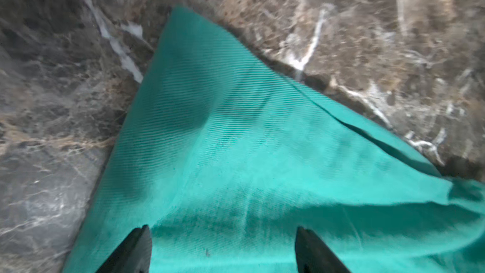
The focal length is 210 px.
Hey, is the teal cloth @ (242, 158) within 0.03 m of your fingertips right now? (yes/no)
no
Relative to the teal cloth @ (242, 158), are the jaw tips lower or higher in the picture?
lower
